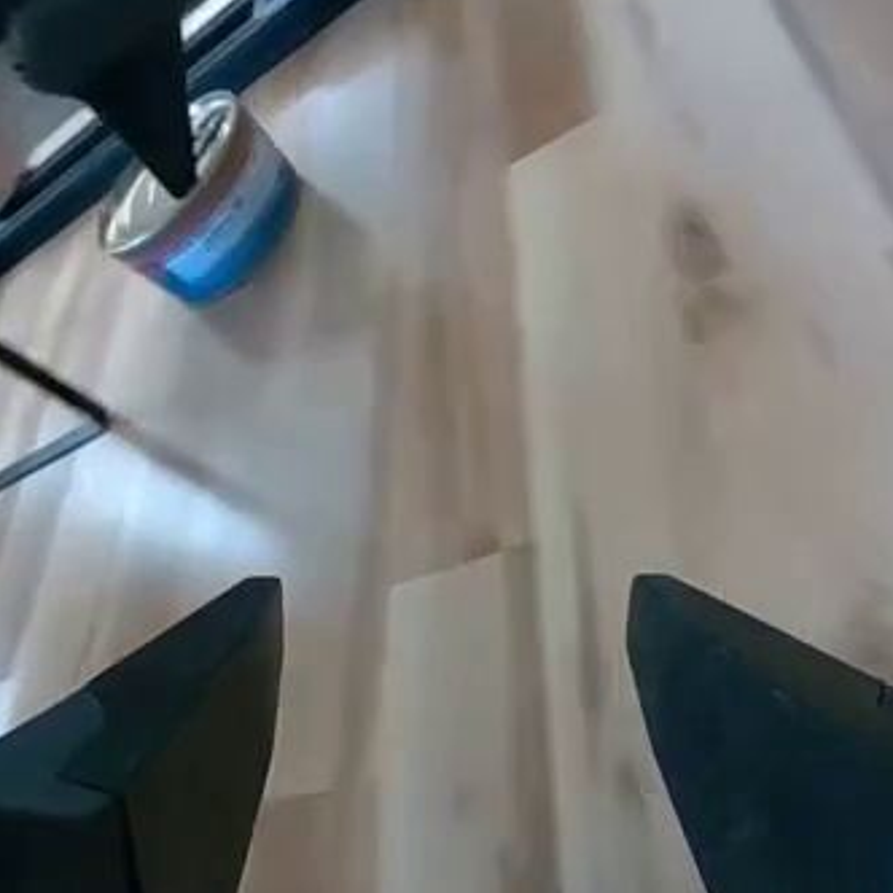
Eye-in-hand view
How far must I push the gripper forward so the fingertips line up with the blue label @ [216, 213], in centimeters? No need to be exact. Approx. 27 cm.
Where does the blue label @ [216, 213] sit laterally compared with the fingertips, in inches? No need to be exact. Left 3 in.
